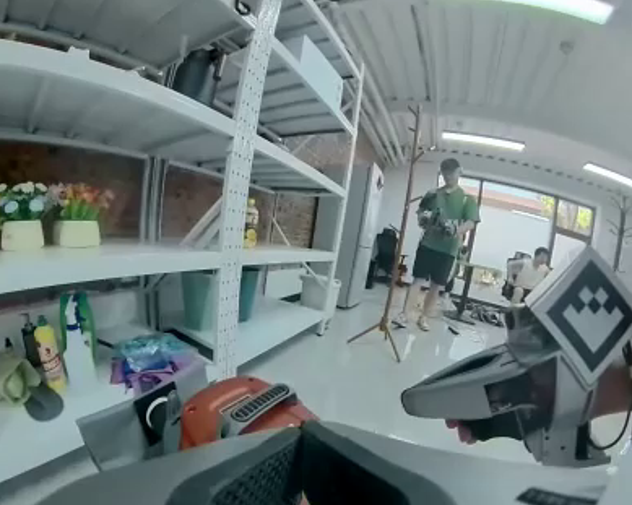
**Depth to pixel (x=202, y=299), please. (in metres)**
About 1.05 meters

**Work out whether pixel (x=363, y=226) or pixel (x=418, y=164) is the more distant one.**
Pixel (x=418, y=164)

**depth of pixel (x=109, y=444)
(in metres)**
About 0.24 meters

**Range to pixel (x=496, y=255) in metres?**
About 4.64 meters

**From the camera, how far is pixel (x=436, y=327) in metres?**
About 2.40 meters

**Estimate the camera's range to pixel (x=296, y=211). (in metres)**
About 2.42 meters

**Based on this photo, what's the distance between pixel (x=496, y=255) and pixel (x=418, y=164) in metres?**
About 2.48 meters

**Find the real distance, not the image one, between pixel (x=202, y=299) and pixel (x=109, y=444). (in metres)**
About 0.84 meters

